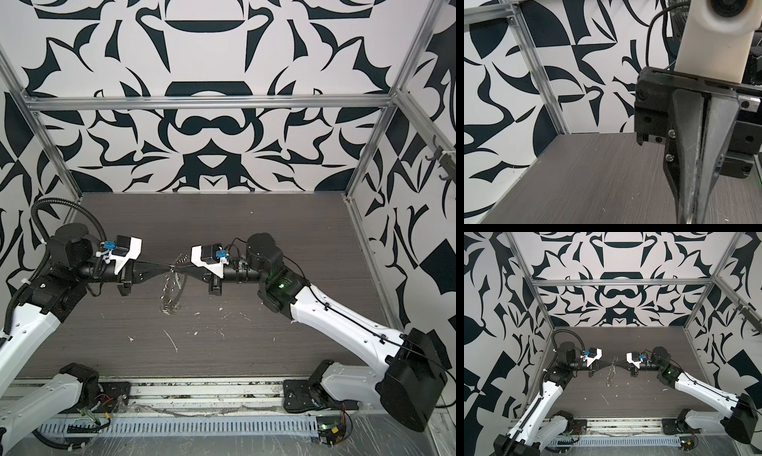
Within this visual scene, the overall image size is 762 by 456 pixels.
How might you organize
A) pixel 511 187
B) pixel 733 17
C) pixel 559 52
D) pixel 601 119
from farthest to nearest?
1. pixel 601 119
2. pixel 559 52
3. pixel 511 187
4. pixel 733 17

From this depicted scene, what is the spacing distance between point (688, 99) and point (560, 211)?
1.820ft

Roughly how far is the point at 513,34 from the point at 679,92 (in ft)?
2.729

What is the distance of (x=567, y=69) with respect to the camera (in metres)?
0.893

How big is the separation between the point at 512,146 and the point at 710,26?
0.795 metres

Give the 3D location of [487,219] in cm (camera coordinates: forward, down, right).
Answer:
(65.4, 25.9, -30.0)

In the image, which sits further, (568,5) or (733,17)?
(568,5)

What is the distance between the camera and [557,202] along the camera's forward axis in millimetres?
628

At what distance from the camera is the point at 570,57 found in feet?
2.839

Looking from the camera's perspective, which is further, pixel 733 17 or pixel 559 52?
pixel 559 52

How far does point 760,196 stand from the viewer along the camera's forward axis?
42.9cm

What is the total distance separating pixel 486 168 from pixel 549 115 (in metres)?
0.297

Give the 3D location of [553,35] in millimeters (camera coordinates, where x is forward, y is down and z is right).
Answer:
(851, -234, -181)

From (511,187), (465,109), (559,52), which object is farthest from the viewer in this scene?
(559,52)

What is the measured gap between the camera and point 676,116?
125 mm

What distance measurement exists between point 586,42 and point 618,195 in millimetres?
491

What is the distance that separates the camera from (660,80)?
0.481 ft

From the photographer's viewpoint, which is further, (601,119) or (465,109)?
(601,119)

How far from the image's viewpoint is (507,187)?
77.9 cm

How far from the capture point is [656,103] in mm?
153

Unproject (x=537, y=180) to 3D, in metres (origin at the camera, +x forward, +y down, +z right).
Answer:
(0.740, 0.197, -0.211)

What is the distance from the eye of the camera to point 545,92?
947mm

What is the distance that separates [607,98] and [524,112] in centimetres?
27.6
